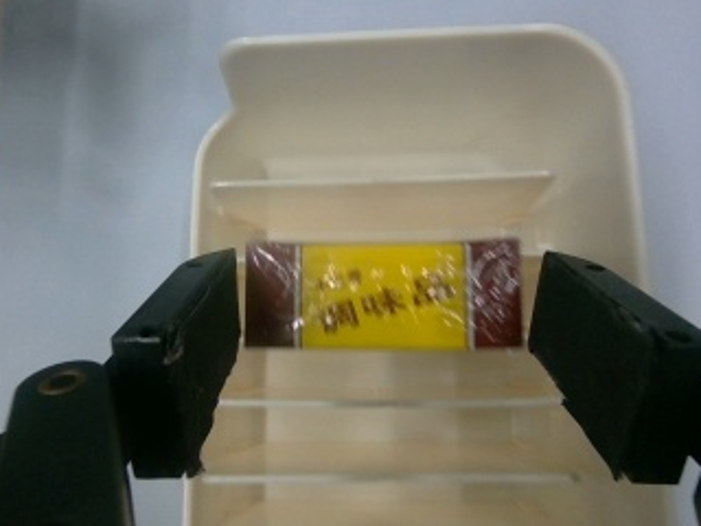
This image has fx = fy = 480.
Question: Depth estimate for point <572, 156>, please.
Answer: Approximately 0.162 meters

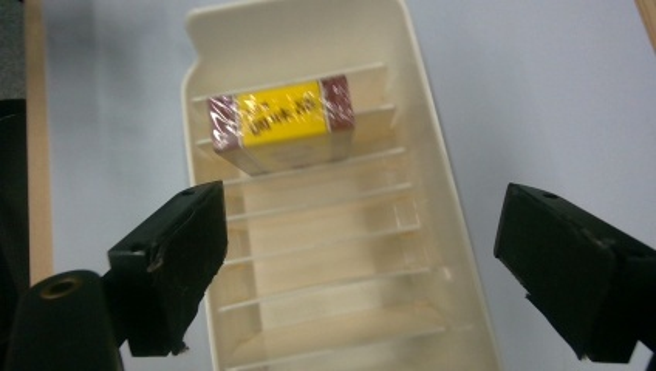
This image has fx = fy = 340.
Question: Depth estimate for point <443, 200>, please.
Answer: Approximately 0.170 meters

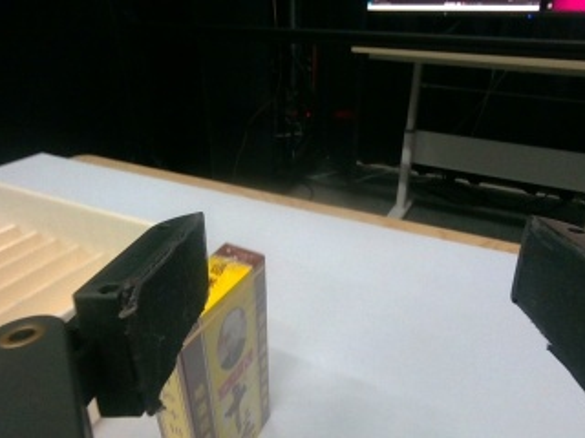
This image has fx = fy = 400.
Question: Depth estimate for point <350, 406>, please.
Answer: Approximately 0.252 meters

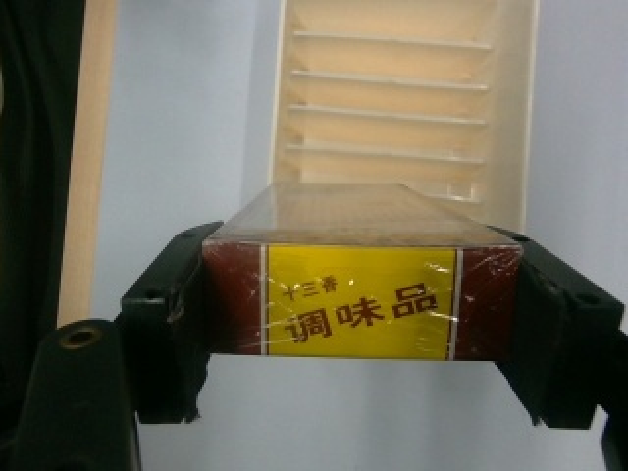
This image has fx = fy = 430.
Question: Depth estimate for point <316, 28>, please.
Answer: Approximately 0.297 meters

